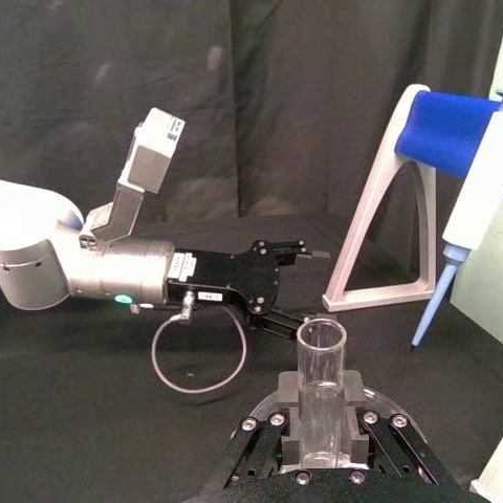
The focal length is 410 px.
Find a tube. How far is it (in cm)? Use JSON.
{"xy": [321, 335], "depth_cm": 13.8}
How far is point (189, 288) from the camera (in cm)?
35.3
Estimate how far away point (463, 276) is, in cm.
95.2
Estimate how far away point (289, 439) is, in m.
0.13
